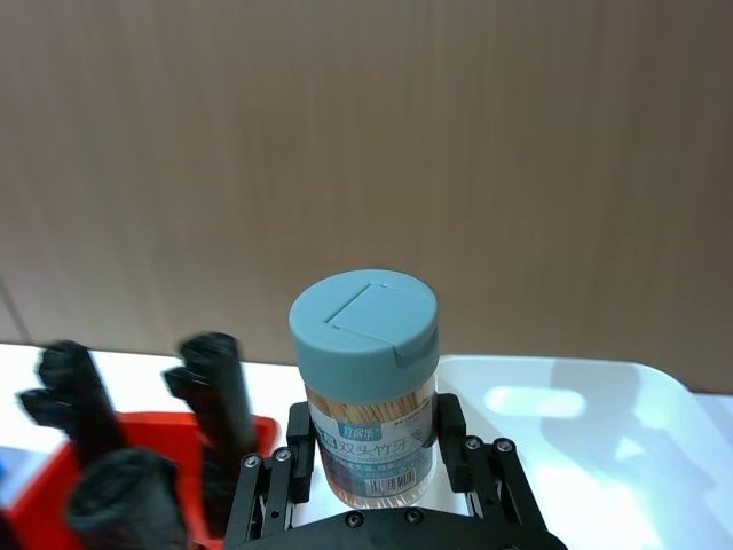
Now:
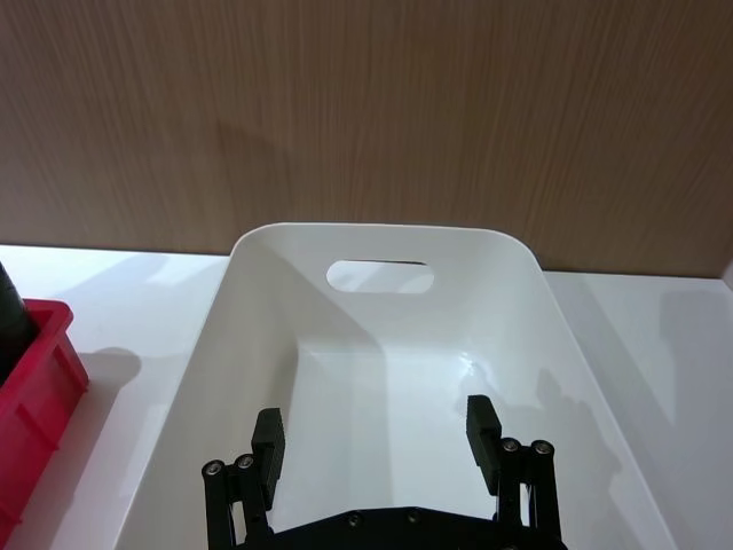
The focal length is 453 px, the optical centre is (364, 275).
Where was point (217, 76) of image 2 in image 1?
[384, 231]
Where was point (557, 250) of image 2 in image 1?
[687, 371]
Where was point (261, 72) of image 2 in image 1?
[421, 228]
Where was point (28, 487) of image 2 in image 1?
out of view
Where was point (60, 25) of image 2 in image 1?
[271, 200]
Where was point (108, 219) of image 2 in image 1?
[275, 340]
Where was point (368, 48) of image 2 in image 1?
[511, 209]
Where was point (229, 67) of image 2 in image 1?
[395, 225]
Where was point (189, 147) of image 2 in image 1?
hidden
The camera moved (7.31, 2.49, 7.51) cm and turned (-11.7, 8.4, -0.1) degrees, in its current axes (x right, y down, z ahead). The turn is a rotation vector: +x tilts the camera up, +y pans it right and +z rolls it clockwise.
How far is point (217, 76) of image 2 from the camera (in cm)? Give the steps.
Same point in image 1: (384, 231)
Lens distortion: small
With the camera's turn undone = (384, 231) rotated by (11.7, -8.4, 0.1) degrees = (317, 134)
Parallax in x = 317 − 217 = 100 px
Pixels from centre = 317 − 364 = -47 px
Depth = (focal length × move right − pixels from centre × move ahead) / parallax = (453 × 7.31 − (-47) × 7.51) / 100 = (3311.43 − (-352.97)) / 100 = 3664.4 / 100 = 36.6 cm
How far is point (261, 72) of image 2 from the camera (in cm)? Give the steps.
Same point in image 1: (421, 228)
Lens distortion: small
With the camera's turn undone = (421, 228) rotated by (11.7, -8.4, 0.1) degrees = (355, 132)
Parallax in x = 355 − 261 = 94 px
Pixels from centre = 355 − 364 = -9 px
Depth = (focal length × move right − pixels from centre × move ahead) / parallax = (453 × 7.31 − (-9) × 7.51) / 94 = (3311.43 − (-67.59)) / 94 = 3379.02 / 94 = 35.9 cm
